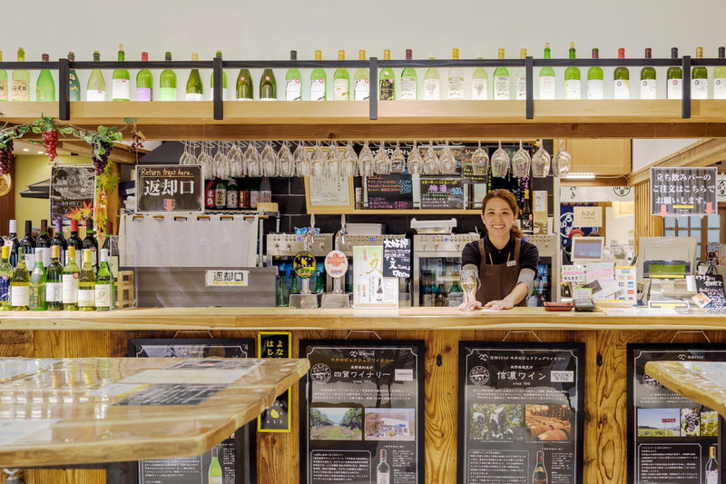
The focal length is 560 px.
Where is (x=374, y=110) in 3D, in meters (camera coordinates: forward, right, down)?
(3.02, 0.06, -0.71)

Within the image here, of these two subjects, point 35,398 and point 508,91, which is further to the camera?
point 508,91

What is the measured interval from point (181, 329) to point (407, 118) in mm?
1622

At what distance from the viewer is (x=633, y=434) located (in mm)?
2766

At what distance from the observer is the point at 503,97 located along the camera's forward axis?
3164 mm

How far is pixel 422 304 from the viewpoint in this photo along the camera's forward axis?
17.0 feet

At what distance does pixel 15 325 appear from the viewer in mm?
2768

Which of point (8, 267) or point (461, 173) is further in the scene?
point (461, 173)

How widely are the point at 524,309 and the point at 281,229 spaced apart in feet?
11.7

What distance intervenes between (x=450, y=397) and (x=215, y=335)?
1.24m

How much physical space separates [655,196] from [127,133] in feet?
10.8

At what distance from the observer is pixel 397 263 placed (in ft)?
9.79

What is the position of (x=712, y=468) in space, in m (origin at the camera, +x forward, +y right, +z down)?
(2.74, 1.71, 1.11)

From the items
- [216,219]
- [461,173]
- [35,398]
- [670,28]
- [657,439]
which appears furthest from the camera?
[461,173]

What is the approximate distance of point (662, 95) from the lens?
3812 mm

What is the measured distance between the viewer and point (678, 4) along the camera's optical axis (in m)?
3.66

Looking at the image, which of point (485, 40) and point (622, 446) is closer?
point (622, 446)

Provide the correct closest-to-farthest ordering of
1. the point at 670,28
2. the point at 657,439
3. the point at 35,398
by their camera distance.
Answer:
the point at 35,398, the point at 657,439, the point at 670,28

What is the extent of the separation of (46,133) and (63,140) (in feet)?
2.00

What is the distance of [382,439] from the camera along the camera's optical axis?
9.20ft

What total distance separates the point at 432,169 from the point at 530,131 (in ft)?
2.22

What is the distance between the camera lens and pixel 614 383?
9.16 ft

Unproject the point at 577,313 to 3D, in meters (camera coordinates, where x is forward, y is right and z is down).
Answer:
(2.79, 1.07, 0.36)
